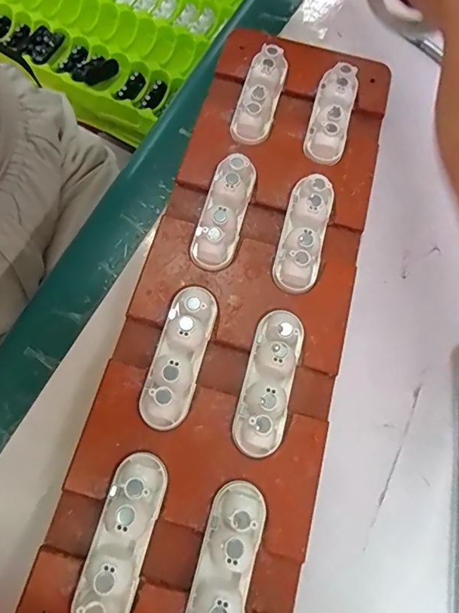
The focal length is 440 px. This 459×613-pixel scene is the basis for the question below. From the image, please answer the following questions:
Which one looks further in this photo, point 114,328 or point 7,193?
point 7,193

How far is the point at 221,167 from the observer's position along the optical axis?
220 millimetres

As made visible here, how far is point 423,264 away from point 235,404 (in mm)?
129

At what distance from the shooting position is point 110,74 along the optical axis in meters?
0.612

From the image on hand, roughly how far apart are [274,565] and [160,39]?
2.191 ft

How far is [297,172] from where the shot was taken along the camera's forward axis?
0.229 m

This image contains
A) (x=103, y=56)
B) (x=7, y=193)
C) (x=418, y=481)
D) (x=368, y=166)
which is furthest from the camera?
(x=103, y=56)

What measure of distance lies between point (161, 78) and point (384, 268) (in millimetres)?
496

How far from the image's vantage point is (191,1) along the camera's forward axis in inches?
25.59

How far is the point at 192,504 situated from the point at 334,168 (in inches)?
6.86

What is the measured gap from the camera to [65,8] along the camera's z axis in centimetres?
63.8

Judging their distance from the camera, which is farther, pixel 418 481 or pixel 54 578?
pixel 418 481

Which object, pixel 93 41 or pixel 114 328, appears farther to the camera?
pixel 93 41

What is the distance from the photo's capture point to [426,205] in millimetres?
248

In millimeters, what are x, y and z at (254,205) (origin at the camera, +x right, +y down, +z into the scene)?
(13, -52, 226)

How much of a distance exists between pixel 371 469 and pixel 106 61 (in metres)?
0.614

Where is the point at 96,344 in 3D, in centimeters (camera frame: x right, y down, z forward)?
(-6.6, 1.8, 22.0)

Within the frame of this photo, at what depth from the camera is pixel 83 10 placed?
636mm

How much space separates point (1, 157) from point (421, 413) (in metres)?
0.363

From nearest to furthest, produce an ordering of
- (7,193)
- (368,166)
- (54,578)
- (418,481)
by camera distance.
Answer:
(54,578) → (418,481) → (368,166) → (7,193)

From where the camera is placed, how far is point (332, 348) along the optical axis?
20.4cm

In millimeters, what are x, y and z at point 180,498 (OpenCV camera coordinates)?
(-19, 76, 181)

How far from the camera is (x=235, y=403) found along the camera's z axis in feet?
0.634
